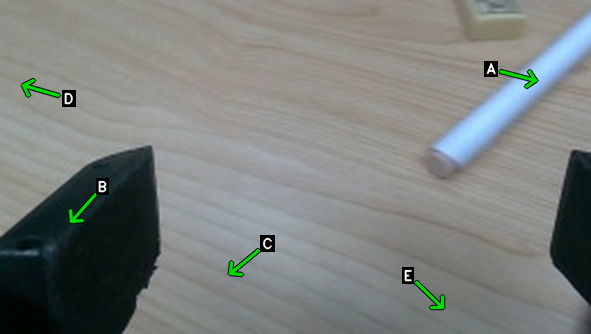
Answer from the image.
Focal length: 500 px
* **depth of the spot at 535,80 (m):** 0.19
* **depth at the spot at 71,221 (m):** 0.07
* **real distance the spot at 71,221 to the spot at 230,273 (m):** 0.10
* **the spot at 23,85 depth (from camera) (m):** 0.21
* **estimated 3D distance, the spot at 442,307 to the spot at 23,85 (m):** 0.19
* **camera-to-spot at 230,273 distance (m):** 0.16
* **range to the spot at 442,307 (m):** 0.15
